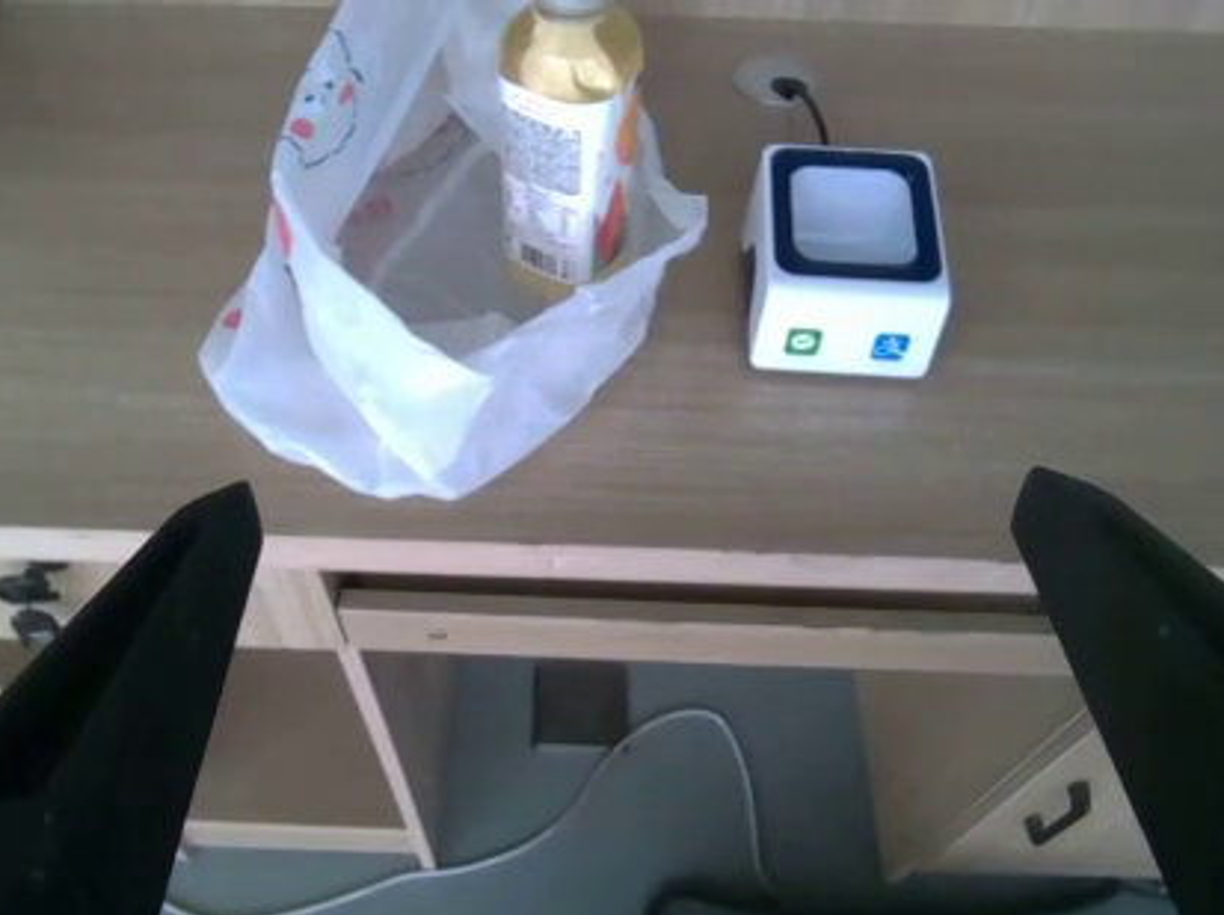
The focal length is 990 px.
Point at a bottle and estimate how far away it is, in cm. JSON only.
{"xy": [558, 102], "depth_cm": 45.2}
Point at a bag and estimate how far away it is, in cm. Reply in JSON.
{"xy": [401, 371], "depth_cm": 41.0}
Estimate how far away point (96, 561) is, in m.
0.504
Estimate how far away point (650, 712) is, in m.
1.171
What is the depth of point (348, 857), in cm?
108.8
